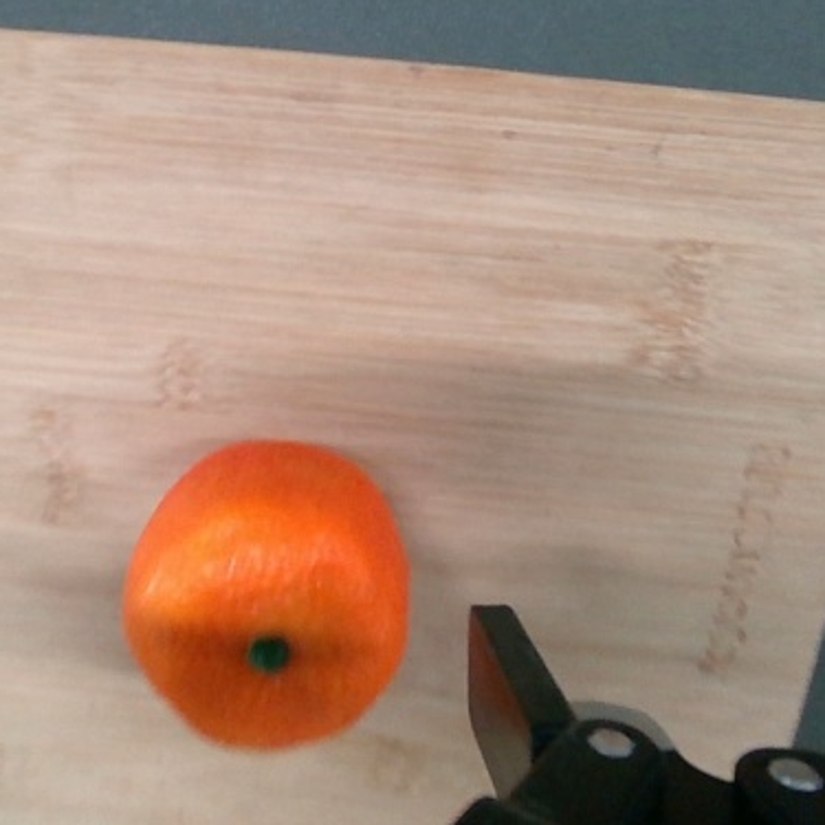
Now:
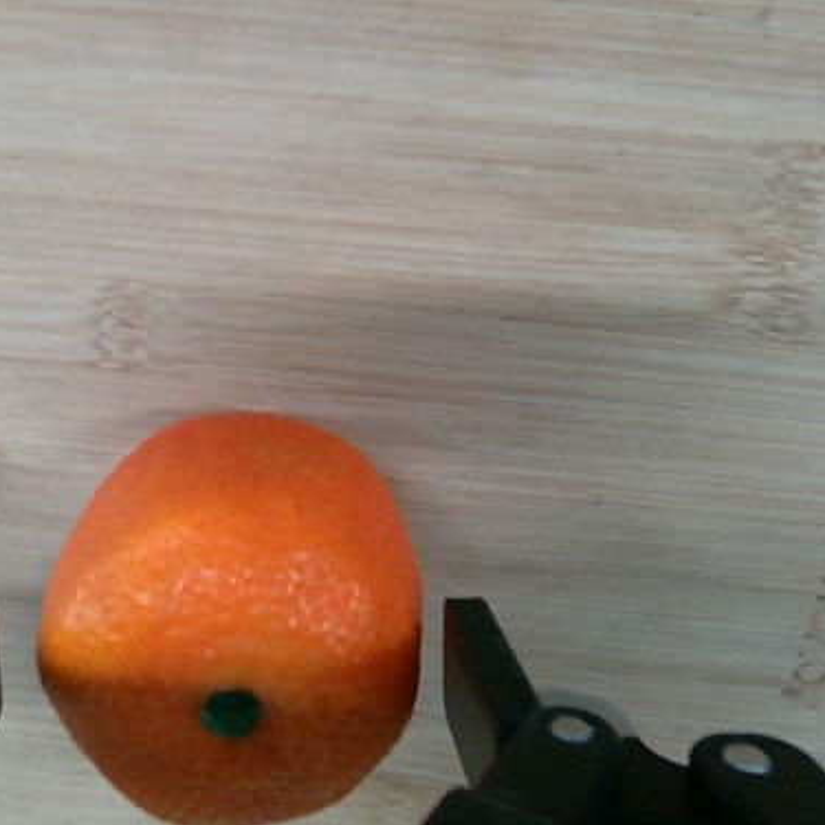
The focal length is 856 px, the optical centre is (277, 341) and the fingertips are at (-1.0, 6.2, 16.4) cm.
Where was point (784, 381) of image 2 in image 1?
[686, 419]
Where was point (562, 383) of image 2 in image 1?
[517, 420]
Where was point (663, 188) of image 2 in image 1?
[587, 273]
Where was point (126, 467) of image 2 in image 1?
[187, 479]
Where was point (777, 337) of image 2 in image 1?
[679, 385]
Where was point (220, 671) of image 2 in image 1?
[262, 623]
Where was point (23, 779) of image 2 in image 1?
[88, 741]
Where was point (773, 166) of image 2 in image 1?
[668, 257]
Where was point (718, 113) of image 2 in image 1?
[627, 219]
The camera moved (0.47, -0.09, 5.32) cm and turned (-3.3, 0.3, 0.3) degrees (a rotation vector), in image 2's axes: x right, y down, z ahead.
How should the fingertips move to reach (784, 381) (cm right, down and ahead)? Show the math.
In image 1: (686, 419)
Lens distortion: small
Corrected for the turn = (686, 419) rotated by (3.3, -0.3, -0.3) degrees = (679, 367)
Disparity in x = 679 - 784 = -105 px
Pixels from centre = 679 - 277 = 402 px
Depth = (focal length * move right - pixels from centre * move ahead) / disparity = (856 * 0.47 - 402 * 5.32) / (-105) = (402.32 - 2138.64) / (-105) = -1736.32 / (-105) = 16.5 cm
Right of the camera = (x - centre x) * depth / focal length = (784 - 277) * 16.5 / 856 = 9.8 cm
Down from the camera = (y - centre y) * depth / focal length = (381 - 341) * 16.5 / 856 = 0.8 cm
Offset = (right, down, depth) - fingertips = (9.8, 0.8, 16.5) - (-1.0, 6.2, 16.4) = (10.8, -5.4, 0.1) cm
Between the fingers? no
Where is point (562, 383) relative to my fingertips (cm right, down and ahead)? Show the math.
In image 1: (517, 420)
Lens distortion: small
Corrected for the turn = (517, 420) rotated by (3.3, -0.3, -0.3) degrees = (512, 369)
Disparity in x = 512 - 562 = -50 px
Pixels from centre = 512 - 277 = 235 px
Depth = (focal length * move right - pixels from centre * move ahead) / disparity = (856 * 0.47 - 235 * 5.32) / (-50) = (402.32 - 1250.2) / (-50) = -847.88 / (-50) = 17.0 cm
Right of the camera = (x - centre x) * depth / focal length = (562 - 277) * 17.0 / 856 = 5.7 cm
Down from the camera = (y - centre y) * depth / focal length = (383 - 341) * 17.0 / 856 = 0.8 cm
Offset = (right, down, depth) - fingertips = (5.7, 0.8, 17.0) - (-1.0, 6.2, 16.4) = (6.7, -5.4, 0.6) cm
Between the fingers? no
